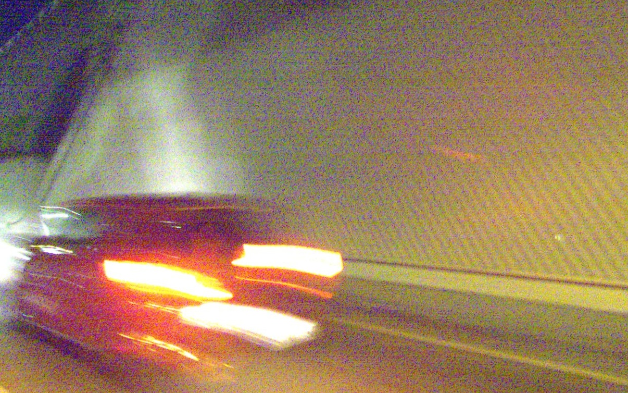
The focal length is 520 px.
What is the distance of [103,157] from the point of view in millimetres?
12902

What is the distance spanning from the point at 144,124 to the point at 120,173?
5.14 ft

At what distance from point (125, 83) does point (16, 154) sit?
7484mm

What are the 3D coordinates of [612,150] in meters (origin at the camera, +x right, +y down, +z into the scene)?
(2.93, -0.44, 4.94)

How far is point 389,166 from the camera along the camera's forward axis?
22.4 ft

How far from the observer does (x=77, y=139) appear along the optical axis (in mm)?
14113

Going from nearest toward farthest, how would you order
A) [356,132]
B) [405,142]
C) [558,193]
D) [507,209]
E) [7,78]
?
[558,193]
[507,209]
[405,142]
[356,132]
[7,78]

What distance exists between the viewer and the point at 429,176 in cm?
641

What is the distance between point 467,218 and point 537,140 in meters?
1.18

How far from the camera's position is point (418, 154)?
6.51 m

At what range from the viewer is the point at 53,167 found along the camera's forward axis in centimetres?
1538

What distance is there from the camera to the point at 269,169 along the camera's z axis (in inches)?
335

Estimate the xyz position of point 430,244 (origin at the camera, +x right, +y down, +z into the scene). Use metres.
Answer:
(1.47, 0.58, 6.46)

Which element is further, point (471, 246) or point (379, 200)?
point (379, 200)

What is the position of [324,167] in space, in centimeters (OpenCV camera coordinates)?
(16, -42, 765)

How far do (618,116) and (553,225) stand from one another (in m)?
1.24

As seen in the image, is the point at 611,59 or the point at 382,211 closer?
the point at 611,59

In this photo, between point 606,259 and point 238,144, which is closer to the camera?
point 606,259

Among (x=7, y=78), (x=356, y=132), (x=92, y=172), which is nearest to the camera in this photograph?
(x=356, y=132)

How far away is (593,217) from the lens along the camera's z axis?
5105 mm

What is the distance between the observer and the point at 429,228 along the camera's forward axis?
6375mm

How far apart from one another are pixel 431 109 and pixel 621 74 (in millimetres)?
2119

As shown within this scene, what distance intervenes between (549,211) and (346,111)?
10.1ft
